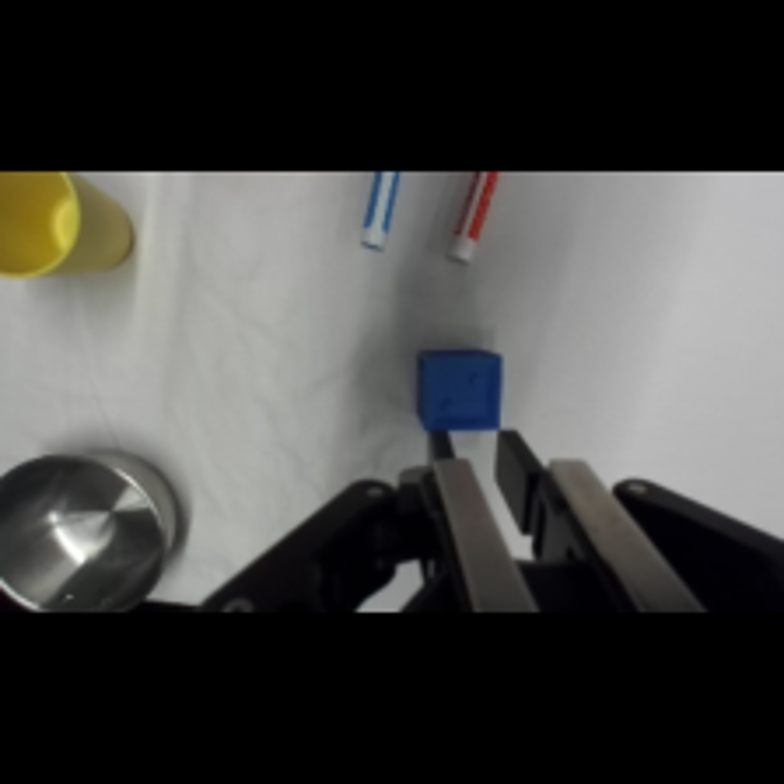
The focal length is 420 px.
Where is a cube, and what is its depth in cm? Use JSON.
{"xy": [460, 386], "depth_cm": 30.3}
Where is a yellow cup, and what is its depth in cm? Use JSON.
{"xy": [54, 225], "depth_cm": 30.9}
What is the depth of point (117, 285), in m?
0.32
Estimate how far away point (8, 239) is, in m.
0.28
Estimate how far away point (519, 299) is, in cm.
34.4
